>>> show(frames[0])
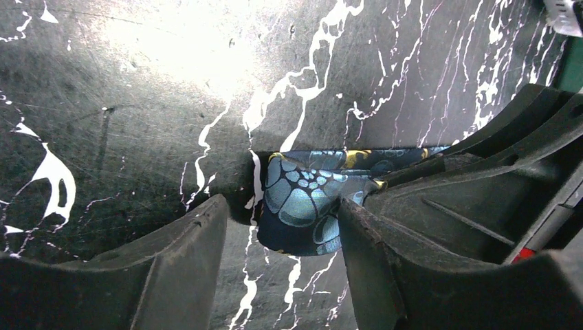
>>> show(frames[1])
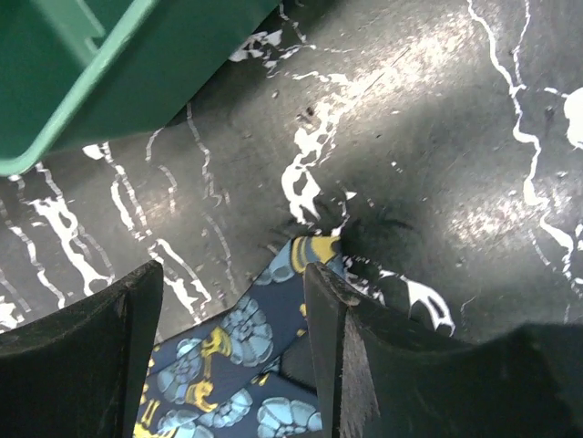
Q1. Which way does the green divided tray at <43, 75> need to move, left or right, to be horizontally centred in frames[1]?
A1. right

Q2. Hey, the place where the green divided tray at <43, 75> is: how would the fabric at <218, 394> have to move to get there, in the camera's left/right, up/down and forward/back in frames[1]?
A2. left: 78 millimetres; up: 158 millimetres; back: 29 millimetres

